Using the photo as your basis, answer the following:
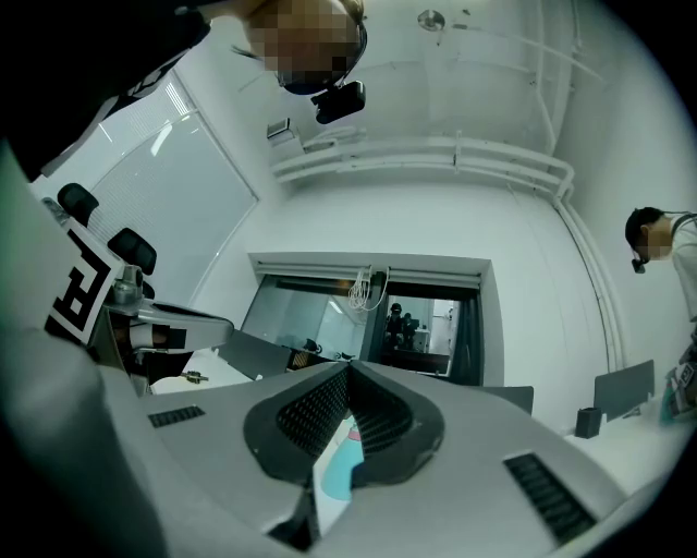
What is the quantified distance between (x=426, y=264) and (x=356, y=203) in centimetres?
91.8

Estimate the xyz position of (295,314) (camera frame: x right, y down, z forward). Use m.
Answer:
(-0.663, 0.414, 1.901)

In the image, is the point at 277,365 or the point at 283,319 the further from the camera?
the point at 283,319

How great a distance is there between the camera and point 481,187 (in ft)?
4.23

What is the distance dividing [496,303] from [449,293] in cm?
44.8

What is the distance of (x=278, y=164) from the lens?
5.249 ft

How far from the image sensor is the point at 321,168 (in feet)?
5.20

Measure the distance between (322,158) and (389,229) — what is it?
1.09m

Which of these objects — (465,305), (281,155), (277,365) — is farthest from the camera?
(281,155)

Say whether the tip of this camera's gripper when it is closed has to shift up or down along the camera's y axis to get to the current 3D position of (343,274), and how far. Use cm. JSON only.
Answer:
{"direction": "up", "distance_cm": 10.2}

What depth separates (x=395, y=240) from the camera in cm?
116.3

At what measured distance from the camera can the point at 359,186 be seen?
170.7 centimetres

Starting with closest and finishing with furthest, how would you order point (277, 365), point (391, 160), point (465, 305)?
point (277, 365), point (465, 305), point (391, 160)

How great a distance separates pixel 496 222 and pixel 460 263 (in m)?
0.55

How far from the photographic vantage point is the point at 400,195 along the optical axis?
1.46 metres

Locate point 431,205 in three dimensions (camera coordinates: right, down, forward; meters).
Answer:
(0.711, -0.655, 1.284)

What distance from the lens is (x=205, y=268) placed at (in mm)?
1179

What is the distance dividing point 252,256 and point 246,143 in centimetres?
124.4

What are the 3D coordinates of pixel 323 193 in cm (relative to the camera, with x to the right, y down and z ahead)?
(-31.9, -103.3, 181.4)

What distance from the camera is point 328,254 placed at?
4.230ft

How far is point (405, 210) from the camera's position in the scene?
131.7 centimetres

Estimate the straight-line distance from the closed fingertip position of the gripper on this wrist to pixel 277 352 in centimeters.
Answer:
89.3

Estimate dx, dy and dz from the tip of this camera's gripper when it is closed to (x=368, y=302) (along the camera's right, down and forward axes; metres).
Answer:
(0.145, 0.120, 1.147)

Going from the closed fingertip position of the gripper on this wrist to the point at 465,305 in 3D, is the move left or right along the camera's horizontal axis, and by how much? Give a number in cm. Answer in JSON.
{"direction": "right", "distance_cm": 91.2}

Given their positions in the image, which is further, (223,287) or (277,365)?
(223,287)

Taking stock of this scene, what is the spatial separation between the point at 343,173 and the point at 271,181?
94.3 centimetres

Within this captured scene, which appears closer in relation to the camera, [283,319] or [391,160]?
[391,160]
